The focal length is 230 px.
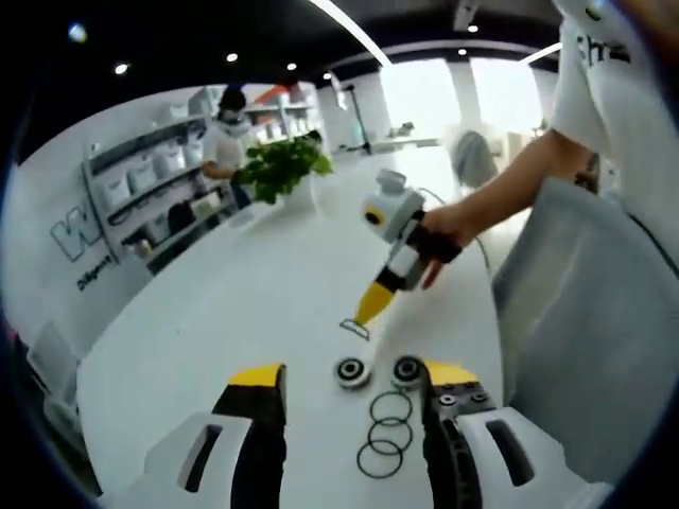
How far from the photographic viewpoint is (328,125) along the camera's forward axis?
4.697 metres

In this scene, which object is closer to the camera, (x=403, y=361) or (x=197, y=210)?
(x=403, y=361)

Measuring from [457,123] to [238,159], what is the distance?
4.835 metres

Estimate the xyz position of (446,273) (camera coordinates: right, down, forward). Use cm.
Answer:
(16.8, 2.2, 35.6)

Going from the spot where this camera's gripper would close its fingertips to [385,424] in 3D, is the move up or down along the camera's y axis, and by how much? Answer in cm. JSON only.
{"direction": "down", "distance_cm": 10.9}

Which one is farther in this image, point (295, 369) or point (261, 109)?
point (261, 109)

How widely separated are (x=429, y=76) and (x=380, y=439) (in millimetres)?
5831

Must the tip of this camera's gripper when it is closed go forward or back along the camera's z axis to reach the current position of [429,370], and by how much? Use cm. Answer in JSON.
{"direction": "back", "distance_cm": 2.2}

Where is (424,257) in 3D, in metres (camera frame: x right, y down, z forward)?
(0.097, -0.004, 0.267)

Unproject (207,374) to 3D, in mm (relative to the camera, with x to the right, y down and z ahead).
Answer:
(-224, 184, 278)

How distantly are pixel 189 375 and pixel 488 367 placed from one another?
1.456 feet

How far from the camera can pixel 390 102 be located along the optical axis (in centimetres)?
425.9

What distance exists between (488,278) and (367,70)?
19.210 ft

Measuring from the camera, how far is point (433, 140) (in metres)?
2.794

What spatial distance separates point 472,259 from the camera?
1.204 feet

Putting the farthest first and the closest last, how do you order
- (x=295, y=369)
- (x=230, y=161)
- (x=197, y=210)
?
(x=197, y=210) > (x=230, y=161) > (x=295, y=369)

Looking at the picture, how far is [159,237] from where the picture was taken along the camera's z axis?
5.315 ft

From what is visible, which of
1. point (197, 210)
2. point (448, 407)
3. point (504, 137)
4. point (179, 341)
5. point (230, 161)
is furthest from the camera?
point (504, 137)

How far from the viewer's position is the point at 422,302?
0.317 metres

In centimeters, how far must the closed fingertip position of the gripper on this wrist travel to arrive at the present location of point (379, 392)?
13.9

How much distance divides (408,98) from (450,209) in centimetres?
543.9

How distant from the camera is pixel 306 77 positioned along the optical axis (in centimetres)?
360.9

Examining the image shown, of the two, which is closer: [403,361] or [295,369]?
[403,361]

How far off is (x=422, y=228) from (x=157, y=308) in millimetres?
742

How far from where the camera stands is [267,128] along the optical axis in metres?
2.914

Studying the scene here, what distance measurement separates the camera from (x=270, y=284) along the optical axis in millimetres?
462

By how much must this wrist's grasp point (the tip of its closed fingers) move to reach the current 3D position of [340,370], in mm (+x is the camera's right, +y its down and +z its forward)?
(-11, 66, 118)
